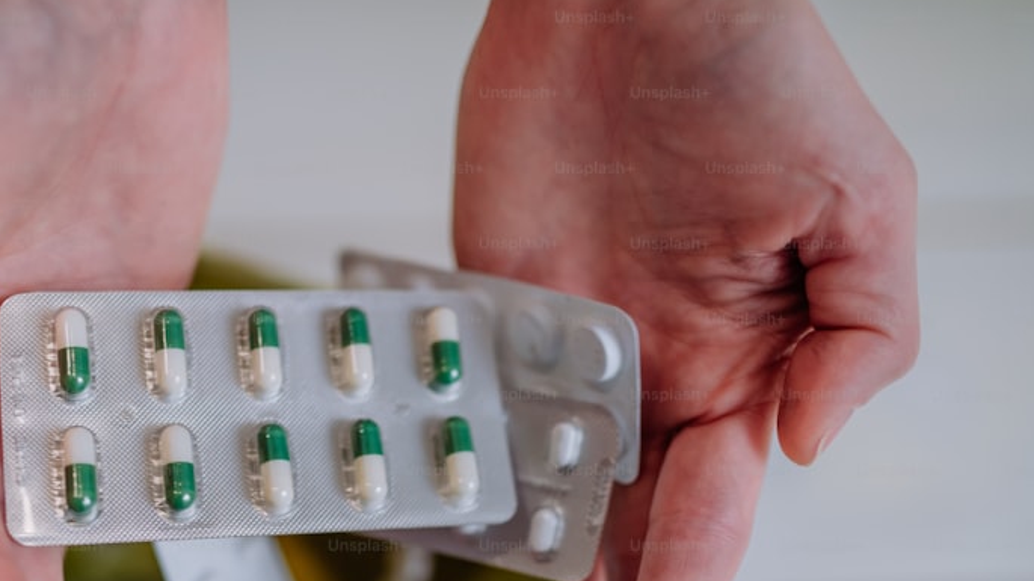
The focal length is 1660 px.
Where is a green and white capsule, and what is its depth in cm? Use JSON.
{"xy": [79, 473], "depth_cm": 33.6}
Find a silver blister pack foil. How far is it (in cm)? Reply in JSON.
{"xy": [243, 412], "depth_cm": 35.7}
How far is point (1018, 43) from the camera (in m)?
0.478
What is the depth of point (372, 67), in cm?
49.4
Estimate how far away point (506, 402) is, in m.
0.380
